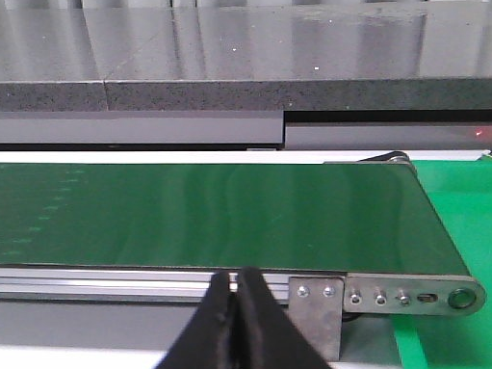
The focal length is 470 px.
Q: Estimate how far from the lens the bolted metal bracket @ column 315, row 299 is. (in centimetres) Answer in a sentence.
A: The bolted metal bracket @ column 315, row 299 appears at a camera distance of 29.3 cm.
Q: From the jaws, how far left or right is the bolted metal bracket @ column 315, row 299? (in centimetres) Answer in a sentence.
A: The lateral move that lines the hand up with the bolted metal bracket @ column 315, row 299 is 4.7 cm right.
